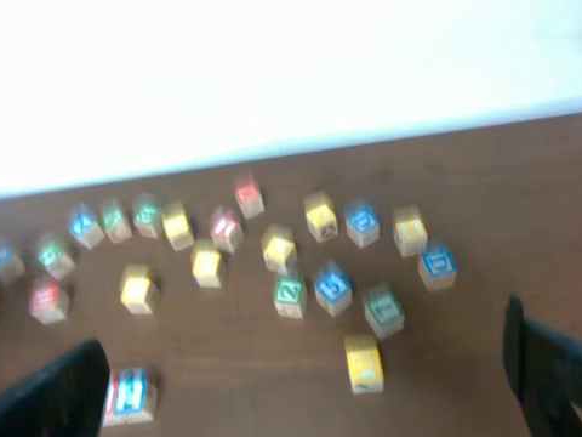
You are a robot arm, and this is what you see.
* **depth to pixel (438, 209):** 54.2 centimetres
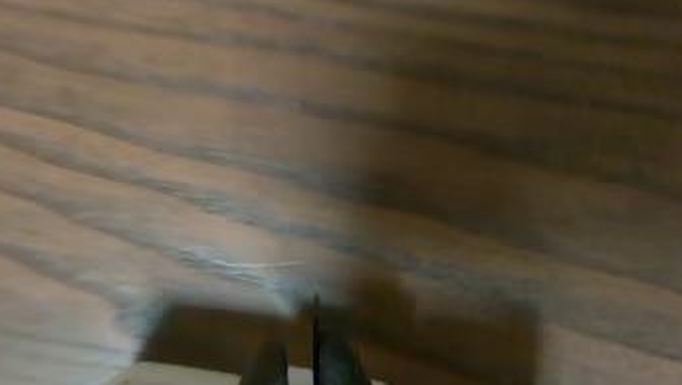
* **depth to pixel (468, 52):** 14.1 centimetres
